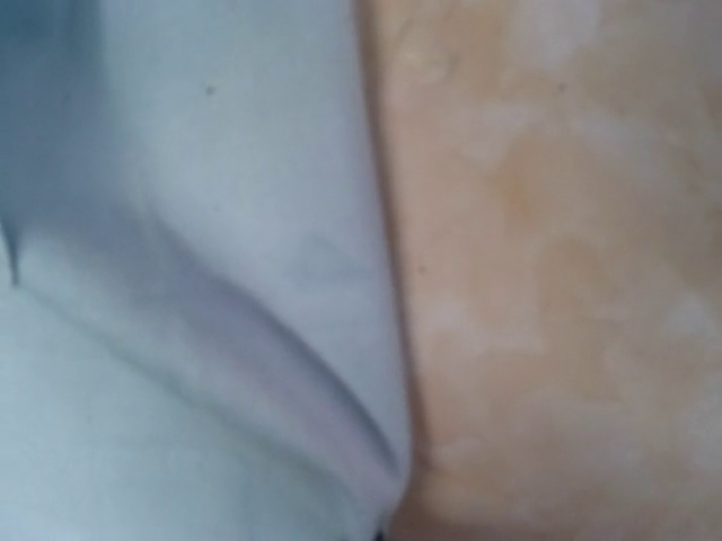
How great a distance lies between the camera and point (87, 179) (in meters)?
0.088

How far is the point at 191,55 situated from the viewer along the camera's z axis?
3.14 inches

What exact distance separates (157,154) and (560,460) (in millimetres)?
79

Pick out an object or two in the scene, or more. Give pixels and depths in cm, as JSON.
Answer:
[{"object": "cloth", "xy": [192, 281], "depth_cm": 8.8}]

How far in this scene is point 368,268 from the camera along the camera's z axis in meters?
0.083

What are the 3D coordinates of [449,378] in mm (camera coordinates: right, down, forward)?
(14, 16, 86)

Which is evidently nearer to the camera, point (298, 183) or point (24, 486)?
point (298, 183)

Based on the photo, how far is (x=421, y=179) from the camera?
0.263 ft

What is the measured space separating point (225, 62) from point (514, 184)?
4.5 centimetres

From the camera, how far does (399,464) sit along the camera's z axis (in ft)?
0.292

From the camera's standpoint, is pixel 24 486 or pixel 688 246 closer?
pixel 688 246

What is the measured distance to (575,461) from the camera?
0.282 feet

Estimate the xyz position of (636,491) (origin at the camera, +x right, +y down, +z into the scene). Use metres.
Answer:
(0.046, 0.036, 0.086)

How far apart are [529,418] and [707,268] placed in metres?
0.035

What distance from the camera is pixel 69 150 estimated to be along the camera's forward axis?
0.287 feet

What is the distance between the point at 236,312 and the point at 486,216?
0.040 metres

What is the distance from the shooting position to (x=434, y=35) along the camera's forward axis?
0.076 m
